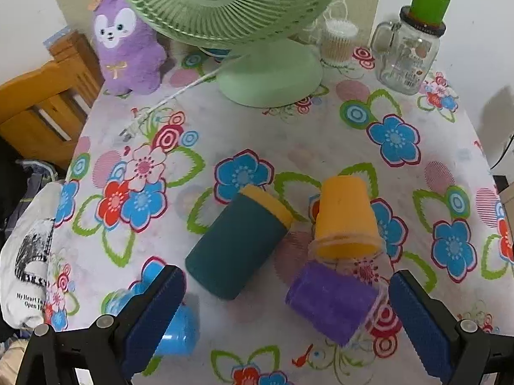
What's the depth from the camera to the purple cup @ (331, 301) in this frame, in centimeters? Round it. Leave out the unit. 21
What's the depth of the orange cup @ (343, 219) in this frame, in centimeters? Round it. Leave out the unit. 23
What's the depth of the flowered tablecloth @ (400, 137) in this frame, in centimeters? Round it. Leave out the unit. 35
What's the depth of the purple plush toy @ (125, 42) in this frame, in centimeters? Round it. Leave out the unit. 30
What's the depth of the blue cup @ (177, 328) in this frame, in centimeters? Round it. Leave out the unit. 20
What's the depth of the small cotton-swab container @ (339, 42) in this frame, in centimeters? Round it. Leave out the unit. 36
